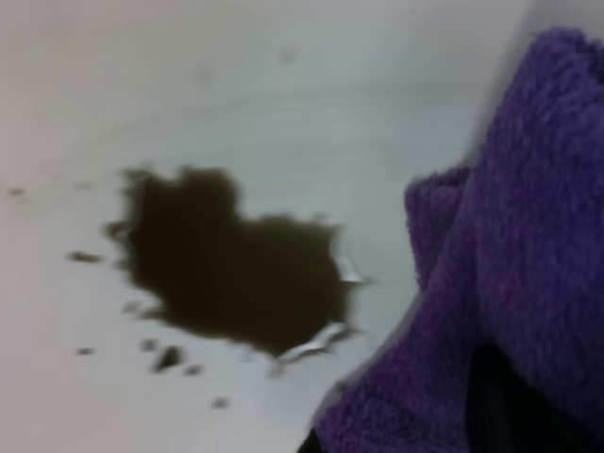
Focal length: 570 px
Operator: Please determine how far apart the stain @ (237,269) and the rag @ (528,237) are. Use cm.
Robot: 7.1cm
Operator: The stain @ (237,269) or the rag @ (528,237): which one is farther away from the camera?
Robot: The stain
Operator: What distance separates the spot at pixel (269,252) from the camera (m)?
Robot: 0.145m
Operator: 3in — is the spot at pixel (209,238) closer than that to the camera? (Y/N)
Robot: N
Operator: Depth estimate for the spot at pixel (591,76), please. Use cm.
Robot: 11.2cm
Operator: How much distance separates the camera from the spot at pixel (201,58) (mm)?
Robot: 141mm
